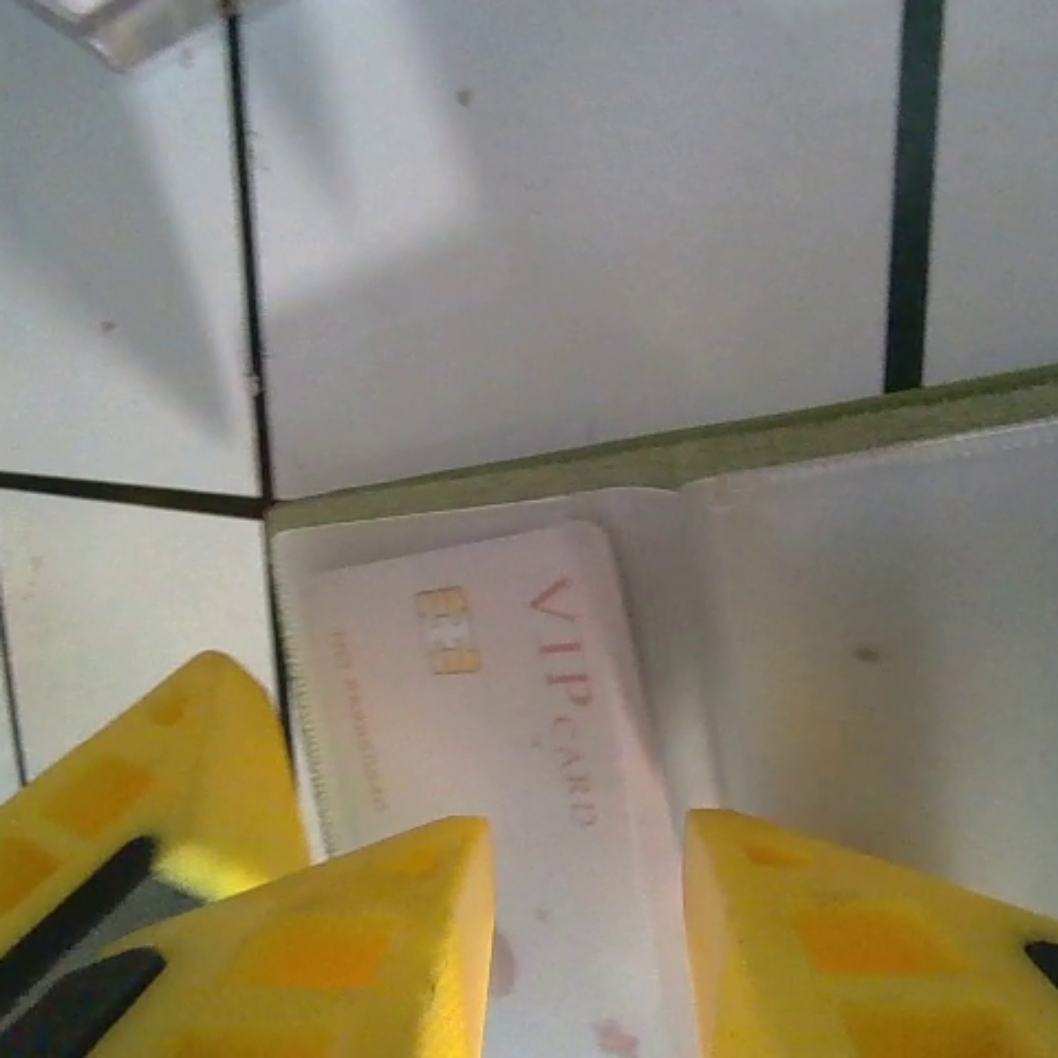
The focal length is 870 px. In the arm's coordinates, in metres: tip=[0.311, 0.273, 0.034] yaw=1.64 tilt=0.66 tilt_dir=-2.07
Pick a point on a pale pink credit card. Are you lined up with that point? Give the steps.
Pale pink credit card: pixel (525, 664)
Going straight down, the gripper lands at: (671, 792)
Offset right in the image ≈ -0.020 m
Offset up in the image ≈ 0.014 m
Image right, in the arm's axes = (cos(yaw), sin(yaw)) = (cos(1.64), sin(1.64)) = (-0.069, 0.998)
Image up, in the arm's axes = (-sin(yaw), cos(yaw)) = (-0.998, -0.069)
Move = offset right × image right + offset up × image up = -0.020 × (-0.069, 0.998) + 0.014 × (-0.998, -0.069) = (-0.013, -0.021) m
Goal = tip + move = (0.311, 0.273) + (-0.013, -0.021) = (0.298, 0.252) m
Distance to move = √((-0.013)² + (-0.021)²) = 0.025 m
Lined up (within 0.02 m)? 0.025 ≥ 0.02, so no
